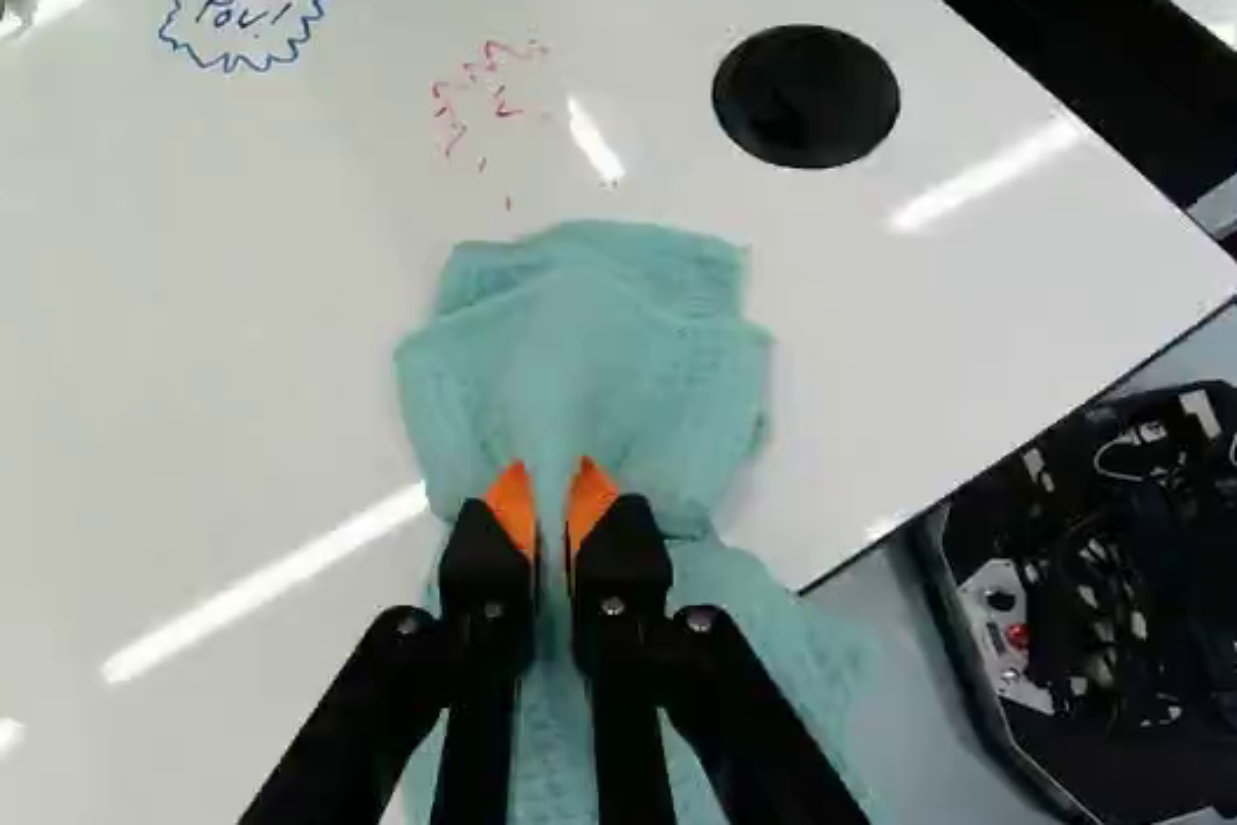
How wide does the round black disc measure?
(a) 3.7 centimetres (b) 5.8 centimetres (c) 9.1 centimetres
(c) 9.1 centimetres
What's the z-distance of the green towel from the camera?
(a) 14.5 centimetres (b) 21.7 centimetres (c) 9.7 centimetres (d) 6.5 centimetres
(b) 21.7 centimetres
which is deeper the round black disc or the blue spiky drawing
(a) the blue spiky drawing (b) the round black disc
(a) the blue spiky drawing
